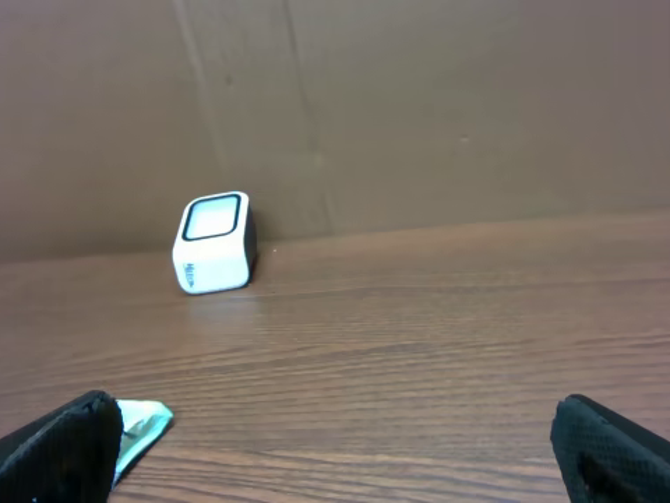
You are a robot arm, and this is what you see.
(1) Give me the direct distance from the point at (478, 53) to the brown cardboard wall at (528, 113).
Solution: 3.7 in
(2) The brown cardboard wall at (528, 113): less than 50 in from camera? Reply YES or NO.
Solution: YES
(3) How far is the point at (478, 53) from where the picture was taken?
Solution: 20.6 in
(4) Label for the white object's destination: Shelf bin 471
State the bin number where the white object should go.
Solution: bin 471
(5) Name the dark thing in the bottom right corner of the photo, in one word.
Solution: gripper
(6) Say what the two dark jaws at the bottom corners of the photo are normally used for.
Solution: gripping objects
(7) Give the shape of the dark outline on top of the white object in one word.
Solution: square
